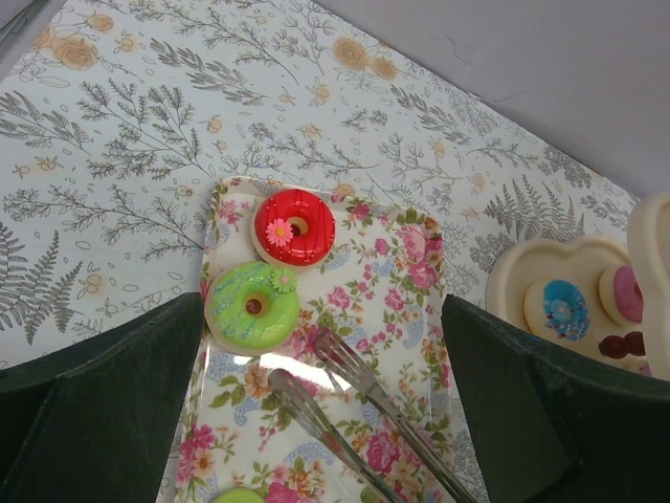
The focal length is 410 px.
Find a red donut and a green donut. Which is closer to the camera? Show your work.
Red donut: at (294, 222), depth ≈ 32.7 cm
Green donut: at (252, 306), depth ≈ 29.3 cm
Depths: 29.3 < 32.7
Closer: green donut
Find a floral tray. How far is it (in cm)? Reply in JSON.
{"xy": [375, 290], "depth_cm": 36.3}
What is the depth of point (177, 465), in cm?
27.2
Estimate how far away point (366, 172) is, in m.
0.40
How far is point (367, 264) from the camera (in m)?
0.37
